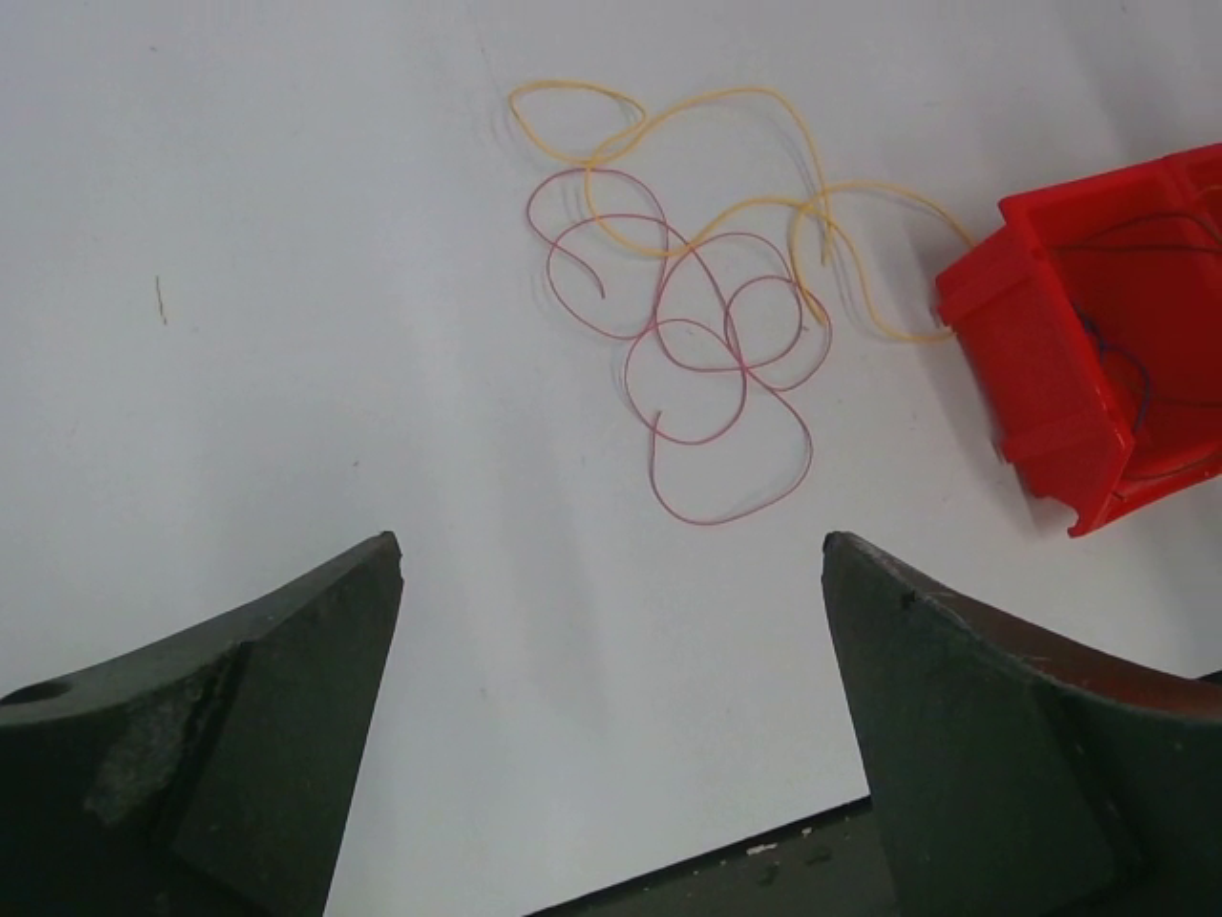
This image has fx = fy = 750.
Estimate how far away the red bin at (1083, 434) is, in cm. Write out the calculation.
Physical size ≈ 18.0 cm
Opposite edges: (1068, 183), (1150, 502)
Size in the image = √((1150 - 1068)² + (502 - 183)²) = 329 px
Distance = focal length × physical size / size in the image = 750 × 18.0 / 329 = 41.0 cm
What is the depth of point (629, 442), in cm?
39.1
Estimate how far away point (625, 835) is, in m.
0.343
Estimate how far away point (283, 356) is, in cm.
36.3
